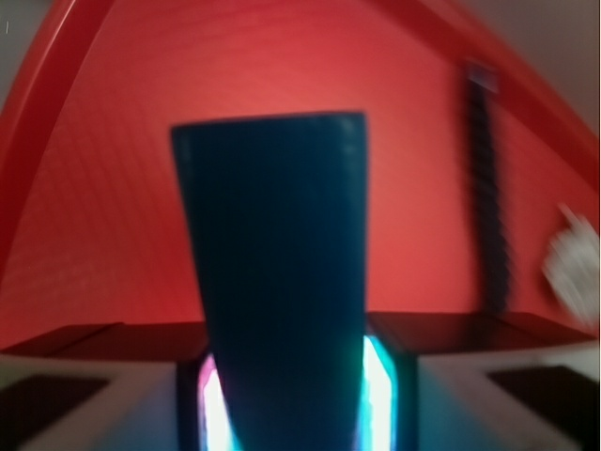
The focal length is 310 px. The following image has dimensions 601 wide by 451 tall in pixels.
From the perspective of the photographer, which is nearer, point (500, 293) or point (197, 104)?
point (197, 104)

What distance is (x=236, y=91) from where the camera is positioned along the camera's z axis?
0.492ft

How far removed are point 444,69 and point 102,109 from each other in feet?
0.59

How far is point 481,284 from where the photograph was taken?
0.653ft

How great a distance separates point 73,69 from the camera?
0.430 feet

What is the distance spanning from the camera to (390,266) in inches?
7.21

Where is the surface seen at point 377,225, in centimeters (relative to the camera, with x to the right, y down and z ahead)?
(5.3, -0.3, 17.8)

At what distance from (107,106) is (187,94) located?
1.46 inches

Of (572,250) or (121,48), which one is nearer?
(121,48)

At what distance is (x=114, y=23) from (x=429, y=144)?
17.4 cm

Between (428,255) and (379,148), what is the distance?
0.237ft

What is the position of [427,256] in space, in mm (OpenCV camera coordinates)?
(87, 17, 188)

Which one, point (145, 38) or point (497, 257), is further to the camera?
point (497, 257)

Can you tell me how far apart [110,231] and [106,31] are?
3.65 inches

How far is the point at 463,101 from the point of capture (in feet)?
0.57

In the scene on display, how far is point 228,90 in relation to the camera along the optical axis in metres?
0.15

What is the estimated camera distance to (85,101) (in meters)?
0.14

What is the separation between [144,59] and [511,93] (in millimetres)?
203

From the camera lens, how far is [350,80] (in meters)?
0.16

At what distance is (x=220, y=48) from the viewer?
145 mm

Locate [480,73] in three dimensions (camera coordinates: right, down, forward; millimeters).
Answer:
(111, -89, 168)
